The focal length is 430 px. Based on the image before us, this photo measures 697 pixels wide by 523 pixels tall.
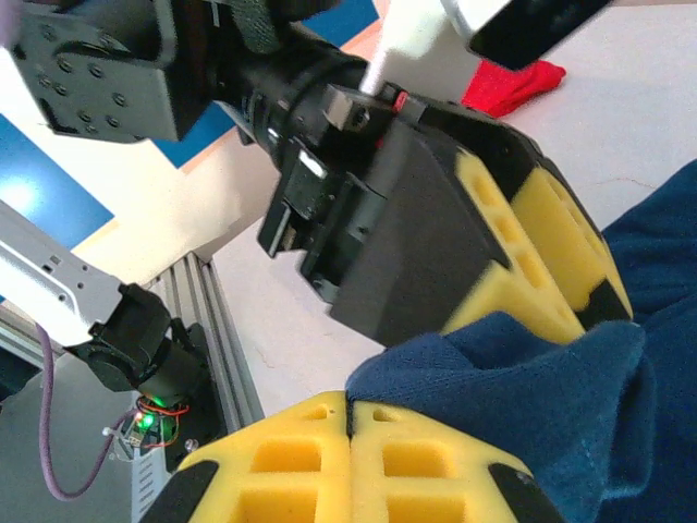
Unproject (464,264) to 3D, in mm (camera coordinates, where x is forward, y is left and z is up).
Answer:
(100, -28, -1)

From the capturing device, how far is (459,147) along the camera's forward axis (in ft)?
0.38

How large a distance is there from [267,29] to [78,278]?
31.2 centimetres

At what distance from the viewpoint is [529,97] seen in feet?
1.81

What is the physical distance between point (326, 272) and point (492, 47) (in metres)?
0.09

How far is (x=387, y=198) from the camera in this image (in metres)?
0.11

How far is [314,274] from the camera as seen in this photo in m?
0.14

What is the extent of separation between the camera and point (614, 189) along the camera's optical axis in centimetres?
39.6

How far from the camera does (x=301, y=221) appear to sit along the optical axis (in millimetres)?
142

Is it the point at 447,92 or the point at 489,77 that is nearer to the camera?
the point at 447,92

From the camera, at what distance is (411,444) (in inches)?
2.79

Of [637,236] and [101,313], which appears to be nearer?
[637,236]

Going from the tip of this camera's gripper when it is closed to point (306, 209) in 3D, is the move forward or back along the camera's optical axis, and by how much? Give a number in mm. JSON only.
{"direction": "forward", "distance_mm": 37}

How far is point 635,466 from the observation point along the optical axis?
0.11 meters

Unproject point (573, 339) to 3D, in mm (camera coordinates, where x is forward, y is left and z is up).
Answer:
(101, -54, -18)

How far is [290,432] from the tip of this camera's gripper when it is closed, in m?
0.03

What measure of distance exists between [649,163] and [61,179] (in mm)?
733

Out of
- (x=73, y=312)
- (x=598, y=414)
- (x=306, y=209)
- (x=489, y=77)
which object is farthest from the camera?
(x=489, y=77)

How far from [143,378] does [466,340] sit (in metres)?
0.42

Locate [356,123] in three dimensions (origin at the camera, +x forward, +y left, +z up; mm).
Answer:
(129, -3, 41)

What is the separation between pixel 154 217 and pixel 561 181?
0.67m

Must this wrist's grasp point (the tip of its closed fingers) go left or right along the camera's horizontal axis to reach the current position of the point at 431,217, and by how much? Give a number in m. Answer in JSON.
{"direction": "right", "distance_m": 0.020}

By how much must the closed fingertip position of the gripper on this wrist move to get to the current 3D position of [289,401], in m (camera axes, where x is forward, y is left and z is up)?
(0.321, 0.057, -0.102)

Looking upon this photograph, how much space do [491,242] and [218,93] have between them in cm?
15.9

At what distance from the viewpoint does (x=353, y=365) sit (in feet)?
1.33

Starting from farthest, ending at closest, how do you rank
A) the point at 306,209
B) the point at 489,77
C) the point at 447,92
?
1. the point at 489,77
2. the point at 447,92
3. the point at 306,209

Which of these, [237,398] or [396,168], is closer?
[396,168]
